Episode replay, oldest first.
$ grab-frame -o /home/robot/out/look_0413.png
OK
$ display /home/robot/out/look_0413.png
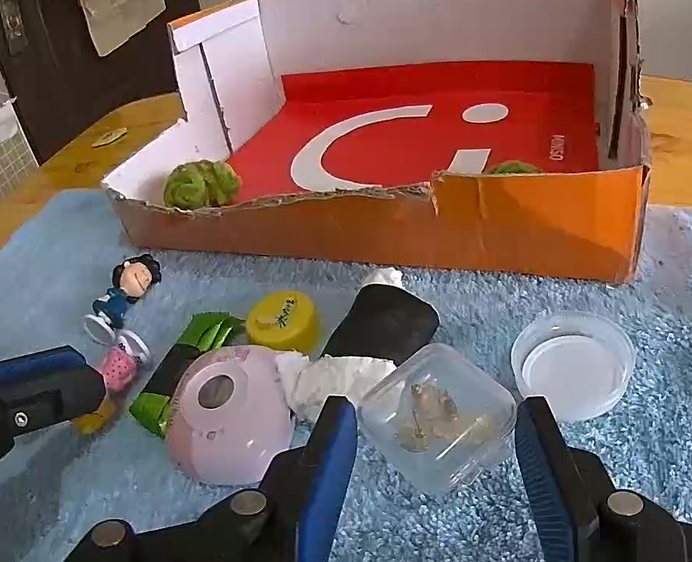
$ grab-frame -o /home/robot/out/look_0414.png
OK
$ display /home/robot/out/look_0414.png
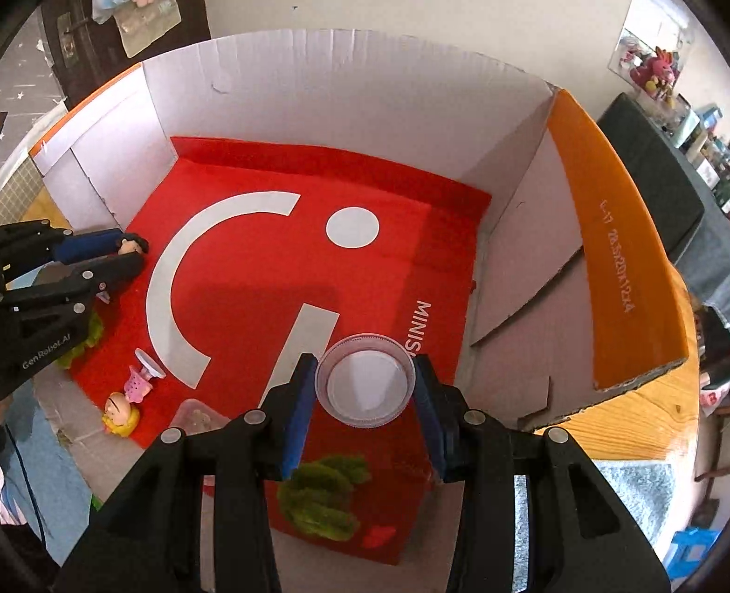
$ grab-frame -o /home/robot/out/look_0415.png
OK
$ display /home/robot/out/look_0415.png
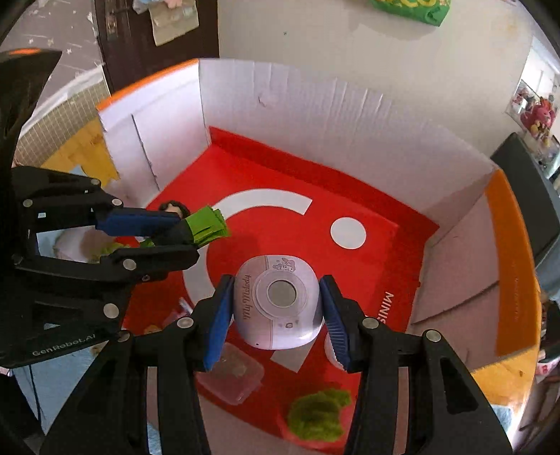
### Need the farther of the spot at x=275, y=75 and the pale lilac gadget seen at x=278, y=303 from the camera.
the spot at x=275, y=75

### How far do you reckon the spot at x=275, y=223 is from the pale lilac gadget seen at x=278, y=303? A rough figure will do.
86 millimeters

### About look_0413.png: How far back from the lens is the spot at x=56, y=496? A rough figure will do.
161 millimeters

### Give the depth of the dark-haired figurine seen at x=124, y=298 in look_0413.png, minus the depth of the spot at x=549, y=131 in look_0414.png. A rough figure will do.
135 millimeters

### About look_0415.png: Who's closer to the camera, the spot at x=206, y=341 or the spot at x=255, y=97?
the spot at x=206, y=341

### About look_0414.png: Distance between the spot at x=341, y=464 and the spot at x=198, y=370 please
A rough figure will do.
87 millimeters

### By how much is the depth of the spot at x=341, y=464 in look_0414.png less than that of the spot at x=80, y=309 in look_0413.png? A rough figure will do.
157 millimeters

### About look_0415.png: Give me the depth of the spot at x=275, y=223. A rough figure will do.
177 millimeters

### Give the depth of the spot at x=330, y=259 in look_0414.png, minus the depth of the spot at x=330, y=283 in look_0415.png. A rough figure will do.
54 millimeters

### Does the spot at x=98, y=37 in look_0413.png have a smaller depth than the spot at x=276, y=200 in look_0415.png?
no

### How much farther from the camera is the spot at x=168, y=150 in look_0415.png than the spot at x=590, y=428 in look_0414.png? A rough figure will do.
45 millimeters

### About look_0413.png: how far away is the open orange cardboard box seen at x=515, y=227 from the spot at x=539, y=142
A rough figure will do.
130 millimeters

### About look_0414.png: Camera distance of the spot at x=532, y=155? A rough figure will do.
121 millimeters

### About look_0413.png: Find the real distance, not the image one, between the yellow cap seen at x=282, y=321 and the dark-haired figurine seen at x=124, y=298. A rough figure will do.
105 millimeters

